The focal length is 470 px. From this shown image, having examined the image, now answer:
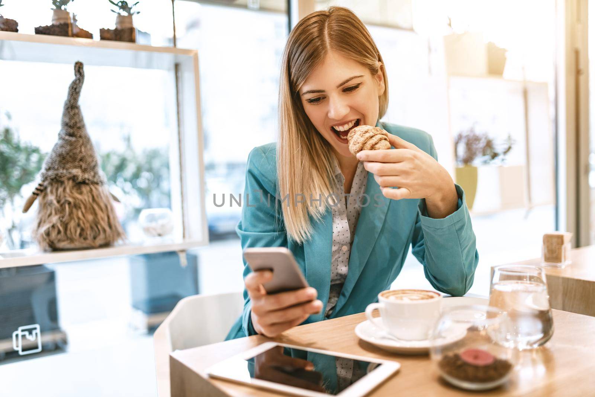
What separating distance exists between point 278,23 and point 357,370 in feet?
5.82

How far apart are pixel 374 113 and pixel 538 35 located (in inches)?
92.9

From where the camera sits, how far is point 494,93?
272 cm

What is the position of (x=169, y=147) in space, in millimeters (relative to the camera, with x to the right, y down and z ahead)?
(-494, -198, 1820)

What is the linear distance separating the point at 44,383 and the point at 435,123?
6.63 feet

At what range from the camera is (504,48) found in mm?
2744

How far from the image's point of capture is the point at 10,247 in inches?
58.8

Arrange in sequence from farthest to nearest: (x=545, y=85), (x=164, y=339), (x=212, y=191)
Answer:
(x=545, y=85) > (x=212, y=191) > (x=164, y=339)

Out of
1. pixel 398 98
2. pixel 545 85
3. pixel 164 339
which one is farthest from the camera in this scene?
pixel 545 85

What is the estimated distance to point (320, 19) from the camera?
126cm

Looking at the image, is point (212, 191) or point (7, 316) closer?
point (7, 316)

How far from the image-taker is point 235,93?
1.96m

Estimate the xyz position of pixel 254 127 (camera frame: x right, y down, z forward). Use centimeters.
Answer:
(-18, -30, 202)

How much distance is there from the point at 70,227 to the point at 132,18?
72 cm

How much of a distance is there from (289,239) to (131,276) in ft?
2.72

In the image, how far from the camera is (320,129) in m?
1.27

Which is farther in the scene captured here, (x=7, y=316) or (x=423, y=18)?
(x=423, y=18)

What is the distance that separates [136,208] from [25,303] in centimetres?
47

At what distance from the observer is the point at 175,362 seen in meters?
0.71

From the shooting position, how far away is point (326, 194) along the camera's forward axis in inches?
50.1

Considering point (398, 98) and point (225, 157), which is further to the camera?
point (398, 98)

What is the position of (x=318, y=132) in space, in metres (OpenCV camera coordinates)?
(0.06, -0.19, 1.36)

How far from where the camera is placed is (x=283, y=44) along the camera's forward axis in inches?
82.3
